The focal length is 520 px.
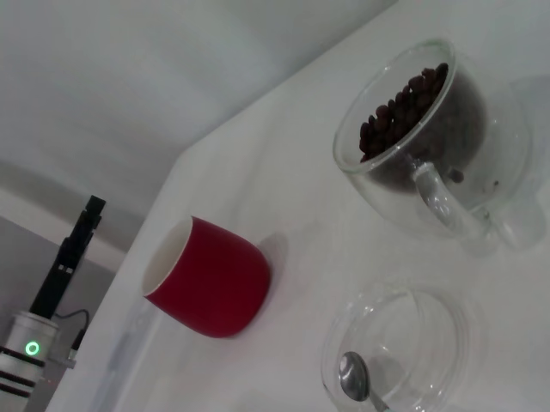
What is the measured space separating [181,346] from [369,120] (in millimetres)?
337

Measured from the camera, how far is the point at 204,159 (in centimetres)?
86.4

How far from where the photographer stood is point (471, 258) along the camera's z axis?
11.33 inches

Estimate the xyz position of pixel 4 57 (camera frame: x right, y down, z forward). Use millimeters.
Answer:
(-512, -279, 973)

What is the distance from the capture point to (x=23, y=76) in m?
1.014

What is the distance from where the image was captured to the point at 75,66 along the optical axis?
35.97 inches

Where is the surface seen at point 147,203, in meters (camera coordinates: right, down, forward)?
(-0.352, -0.009, 1.375)

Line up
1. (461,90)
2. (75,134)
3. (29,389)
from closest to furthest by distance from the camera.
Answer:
(461,90) < (29,389) < (75,134)

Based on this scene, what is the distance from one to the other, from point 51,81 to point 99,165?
1.001 ft

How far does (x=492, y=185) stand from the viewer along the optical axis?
296 mm

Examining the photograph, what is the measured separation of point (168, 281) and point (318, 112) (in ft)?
0.864

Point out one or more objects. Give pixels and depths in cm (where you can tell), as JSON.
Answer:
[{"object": "shallow dish", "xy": [447, 322], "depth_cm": 27.9}, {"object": "glass", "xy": [447, 163]}, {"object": "green light", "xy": [34, 343], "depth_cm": 61.4}]

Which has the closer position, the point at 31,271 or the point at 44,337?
the point at 44,337

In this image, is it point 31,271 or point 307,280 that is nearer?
point 307,280

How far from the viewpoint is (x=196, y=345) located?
51.5 centimetres

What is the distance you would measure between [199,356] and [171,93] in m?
0.517

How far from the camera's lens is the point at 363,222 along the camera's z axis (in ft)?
1.280

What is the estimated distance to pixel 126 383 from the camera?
0.619 meters
